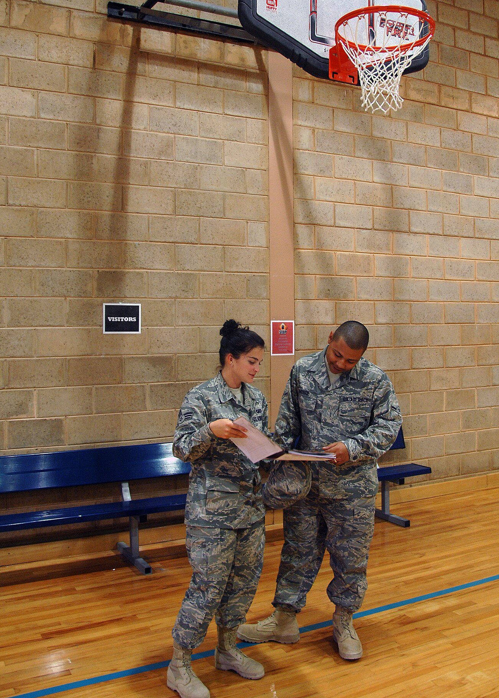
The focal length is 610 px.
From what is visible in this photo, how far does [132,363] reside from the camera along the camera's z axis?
14.4 ft

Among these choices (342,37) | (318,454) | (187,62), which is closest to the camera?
(318,454)

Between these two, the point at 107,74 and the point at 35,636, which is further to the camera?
the point at 107,74

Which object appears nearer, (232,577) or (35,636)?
(232,577)

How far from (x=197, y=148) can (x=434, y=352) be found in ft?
9.26

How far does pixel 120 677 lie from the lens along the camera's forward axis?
265cm

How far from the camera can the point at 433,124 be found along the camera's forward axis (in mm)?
5688

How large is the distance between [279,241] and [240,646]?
3.02 meters

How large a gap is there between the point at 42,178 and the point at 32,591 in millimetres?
2619

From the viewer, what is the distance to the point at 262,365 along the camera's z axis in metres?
4.88

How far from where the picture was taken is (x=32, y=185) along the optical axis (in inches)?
161

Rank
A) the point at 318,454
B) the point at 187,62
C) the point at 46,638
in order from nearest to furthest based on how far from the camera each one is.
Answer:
the point at 318,454, the point at 46,638, the point at 187,62

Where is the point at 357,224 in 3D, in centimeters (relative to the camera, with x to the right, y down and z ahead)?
(94, -108, 531)

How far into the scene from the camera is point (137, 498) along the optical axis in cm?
439

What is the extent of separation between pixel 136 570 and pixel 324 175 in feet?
11.1

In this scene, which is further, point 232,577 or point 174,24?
point 174,24

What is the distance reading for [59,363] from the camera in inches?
164

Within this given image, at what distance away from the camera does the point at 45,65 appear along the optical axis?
13.5 feet

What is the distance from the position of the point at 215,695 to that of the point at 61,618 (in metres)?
1.16

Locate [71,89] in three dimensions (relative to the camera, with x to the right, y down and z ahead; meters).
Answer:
(-1.21, -1.77, 4.19)

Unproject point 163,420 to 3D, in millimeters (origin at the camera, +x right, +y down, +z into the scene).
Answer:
(-628, 518, 4486)

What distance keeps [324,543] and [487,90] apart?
5.03 meters

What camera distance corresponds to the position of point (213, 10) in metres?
4.44
